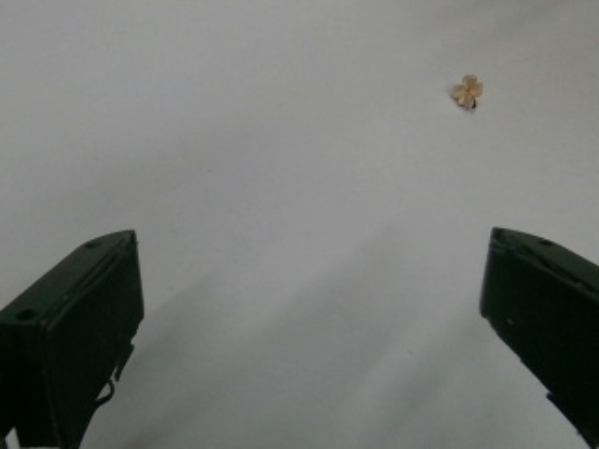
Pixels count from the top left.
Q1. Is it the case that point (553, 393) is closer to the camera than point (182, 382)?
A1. Yes

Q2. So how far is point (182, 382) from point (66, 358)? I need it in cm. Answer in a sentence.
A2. I get 5.3 cm.

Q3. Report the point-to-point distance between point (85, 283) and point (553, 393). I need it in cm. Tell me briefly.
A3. Close to 8.7 cm.

